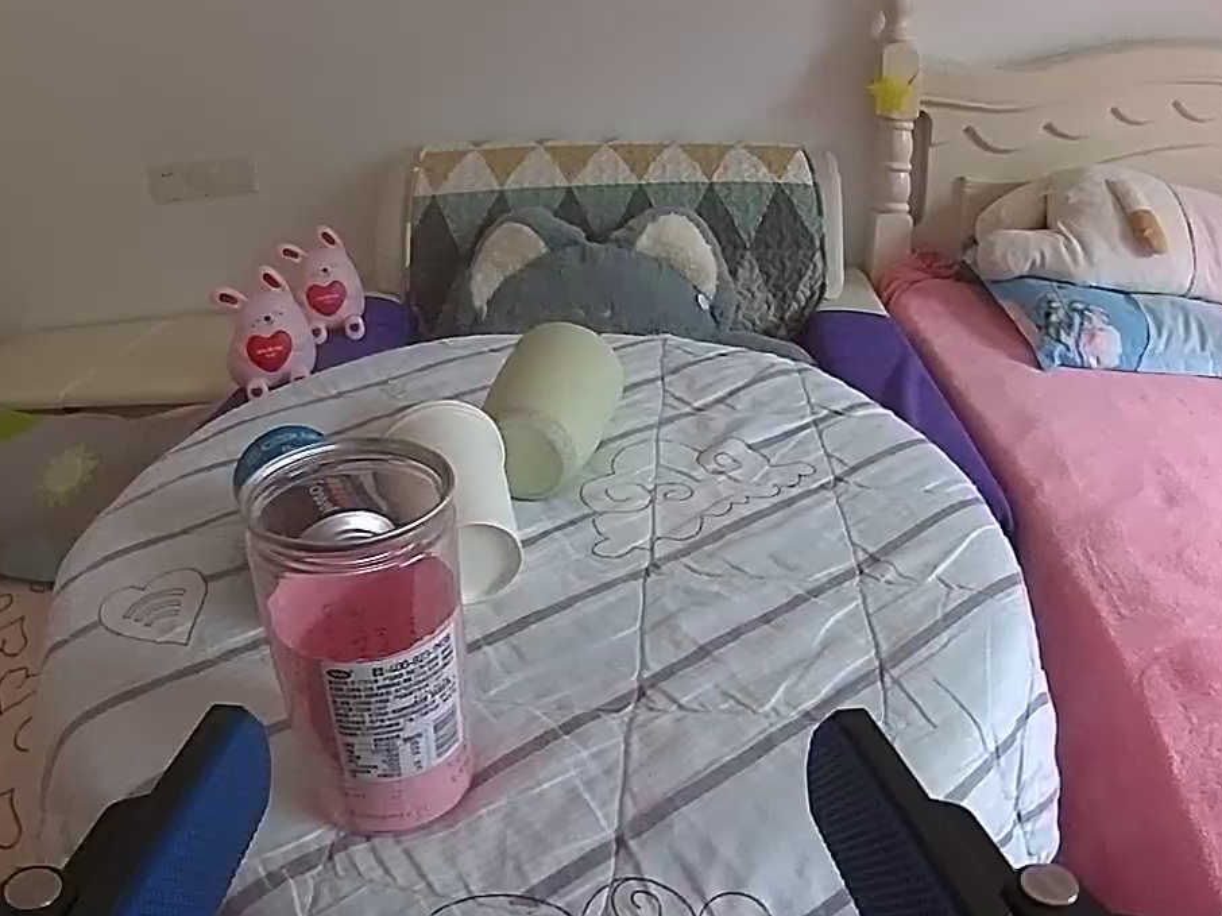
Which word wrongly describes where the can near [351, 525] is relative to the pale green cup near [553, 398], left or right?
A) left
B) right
B) right
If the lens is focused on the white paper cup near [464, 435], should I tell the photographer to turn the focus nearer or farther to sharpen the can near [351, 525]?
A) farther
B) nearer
B) nearer
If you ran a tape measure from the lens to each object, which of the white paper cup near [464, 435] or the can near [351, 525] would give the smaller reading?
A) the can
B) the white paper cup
A) the can
